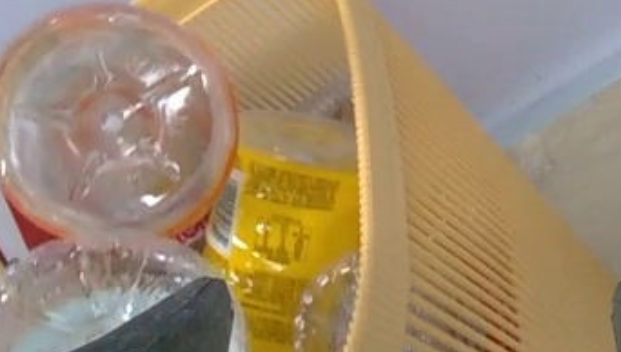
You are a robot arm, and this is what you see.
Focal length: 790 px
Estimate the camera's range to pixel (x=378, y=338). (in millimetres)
Roughly 195 millimetres
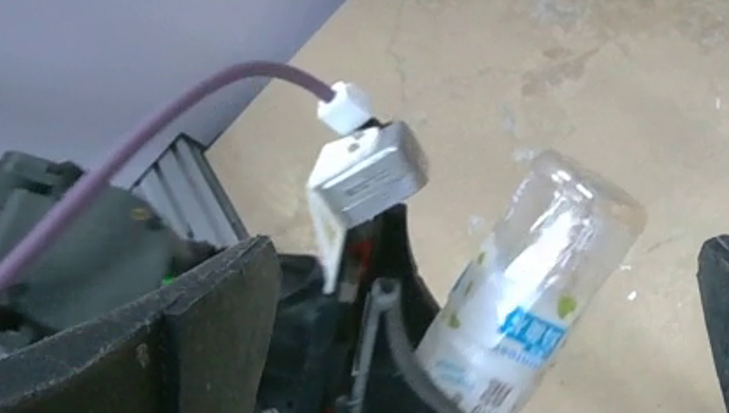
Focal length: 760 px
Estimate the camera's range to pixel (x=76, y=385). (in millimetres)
Roughly 86 millimetres
